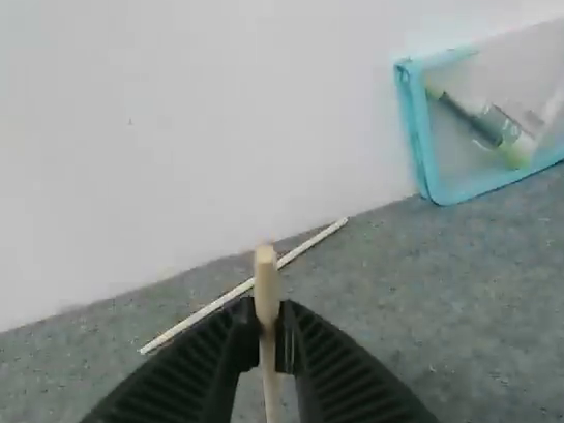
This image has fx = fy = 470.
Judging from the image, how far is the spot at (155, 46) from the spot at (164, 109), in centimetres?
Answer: 4.1
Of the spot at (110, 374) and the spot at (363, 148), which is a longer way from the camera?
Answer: spot at (363, 148)
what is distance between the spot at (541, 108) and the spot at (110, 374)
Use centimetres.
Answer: 37.8
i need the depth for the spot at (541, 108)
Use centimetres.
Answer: 37.3
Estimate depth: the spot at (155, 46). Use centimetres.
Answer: 30.7
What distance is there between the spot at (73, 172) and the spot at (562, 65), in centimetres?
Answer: 38.0
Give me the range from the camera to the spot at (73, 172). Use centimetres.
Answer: 32.9
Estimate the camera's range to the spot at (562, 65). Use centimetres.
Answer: 36.6
